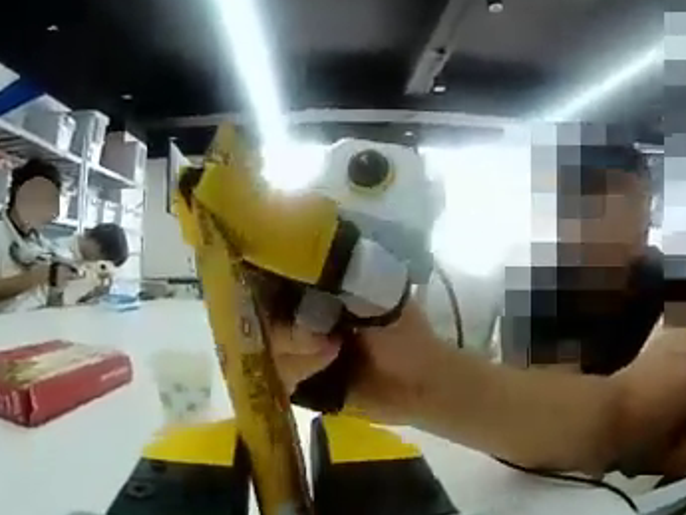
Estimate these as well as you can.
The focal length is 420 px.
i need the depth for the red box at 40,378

Approximately 0.37 metres

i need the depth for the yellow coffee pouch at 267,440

Approximately 0.09 metres

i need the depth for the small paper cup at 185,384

Approximately 0.41 metres

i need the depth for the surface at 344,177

Approximately 0.22 metres

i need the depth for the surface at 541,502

Approximately 0.26 metres

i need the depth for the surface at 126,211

Approximately 4.23 metres

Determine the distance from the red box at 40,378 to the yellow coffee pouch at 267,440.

Approximately 0.43 metres

